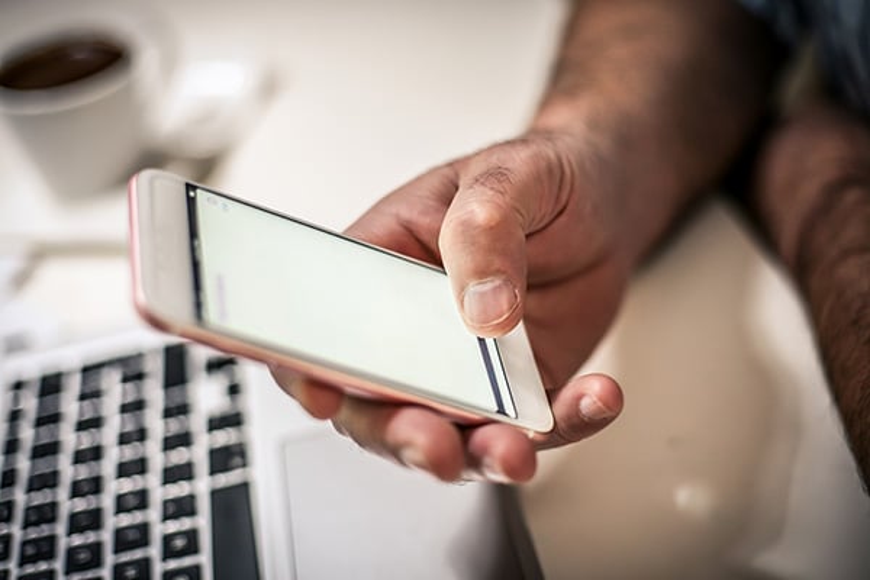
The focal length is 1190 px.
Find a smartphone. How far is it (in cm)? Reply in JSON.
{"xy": [321, 306], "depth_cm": 32.4}
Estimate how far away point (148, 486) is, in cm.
35.8
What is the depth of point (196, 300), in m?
0.295
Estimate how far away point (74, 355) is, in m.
0.404
